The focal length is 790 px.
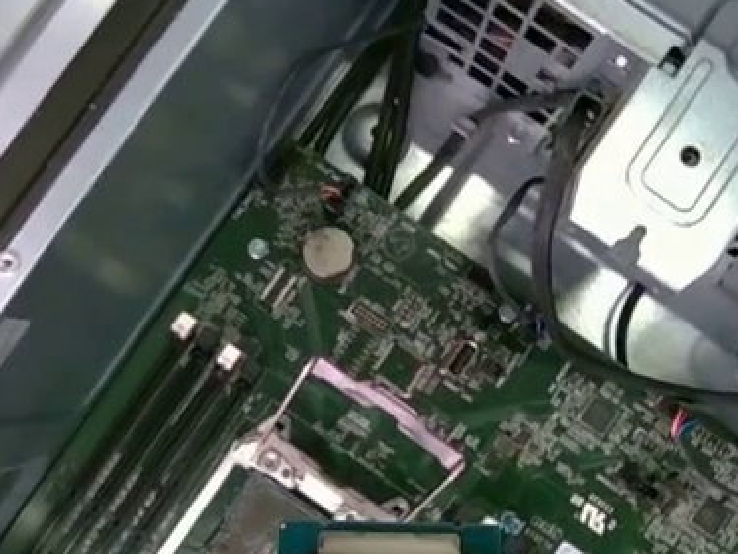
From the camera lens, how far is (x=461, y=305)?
0.310 metres

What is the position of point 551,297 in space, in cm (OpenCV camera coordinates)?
(6.0, 0.7, 26.4)

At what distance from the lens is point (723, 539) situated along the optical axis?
0.990ft

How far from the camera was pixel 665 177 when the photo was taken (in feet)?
0.764

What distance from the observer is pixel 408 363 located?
30.6 cm

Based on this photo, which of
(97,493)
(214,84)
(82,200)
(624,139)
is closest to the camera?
(82,200)

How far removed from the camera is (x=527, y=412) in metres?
0.305

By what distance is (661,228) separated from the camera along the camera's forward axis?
0.231m

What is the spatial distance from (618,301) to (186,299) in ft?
0.573

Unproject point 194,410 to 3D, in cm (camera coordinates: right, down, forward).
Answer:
(-6.7, 5.1, 29.7)

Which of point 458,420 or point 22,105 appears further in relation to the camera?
point 22,105

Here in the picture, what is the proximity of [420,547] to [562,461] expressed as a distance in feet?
0.521

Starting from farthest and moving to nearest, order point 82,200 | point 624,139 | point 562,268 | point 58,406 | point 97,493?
point 562,268, point 97,493, point 58,406, point 624,139, point 82,200

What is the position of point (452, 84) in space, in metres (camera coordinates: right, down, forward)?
(0.035, -0.081, 0.339)

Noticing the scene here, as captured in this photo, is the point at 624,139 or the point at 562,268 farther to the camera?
the point at 562,268

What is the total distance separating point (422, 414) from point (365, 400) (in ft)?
0.075

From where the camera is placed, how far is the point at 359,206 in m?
0.313

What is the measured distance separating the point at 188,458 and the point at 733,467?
212mm

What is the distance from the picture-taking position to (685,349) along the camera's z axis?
32.4 centimetres

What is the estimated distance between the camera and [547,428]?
0.305 meters

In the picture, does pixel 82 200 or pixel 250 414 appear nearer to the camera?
pixel 82 200

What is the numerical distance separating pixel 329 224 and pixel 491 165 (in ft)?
0.242

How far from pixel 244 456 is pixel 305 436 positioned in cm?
2.5
